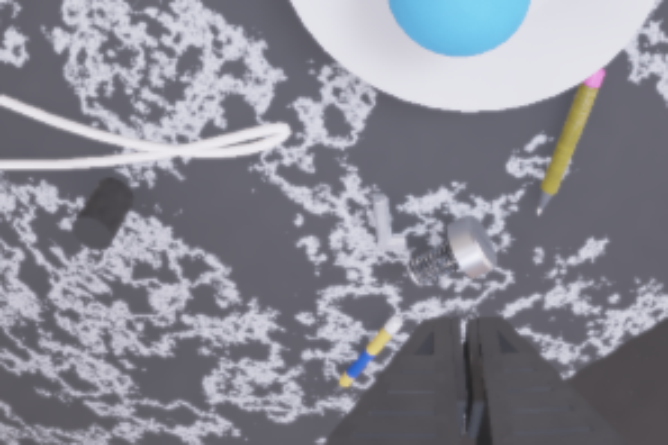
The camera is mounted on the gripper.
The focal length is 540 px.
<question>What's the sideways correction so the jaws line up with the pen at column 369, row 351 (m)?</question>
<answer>Left by 0.038 metres</answer>
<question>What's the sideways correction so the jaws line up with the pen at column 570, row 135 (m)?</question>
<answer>Right by 0.082 metres</answer>
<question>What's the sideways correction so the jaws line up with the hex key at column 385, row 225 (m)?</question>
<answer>Left by 0.023 metres</answer>
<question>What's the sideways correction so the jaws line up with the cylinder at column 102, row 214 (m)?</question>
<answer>Left by 0.196 metres</answer>
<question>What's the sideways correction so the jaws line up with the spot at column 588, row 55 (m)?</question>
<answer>Right by 0.080 metres</answer>
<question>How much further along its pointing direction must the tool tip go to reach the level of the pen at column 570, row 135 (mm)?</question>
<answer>192 millimetres</answer>
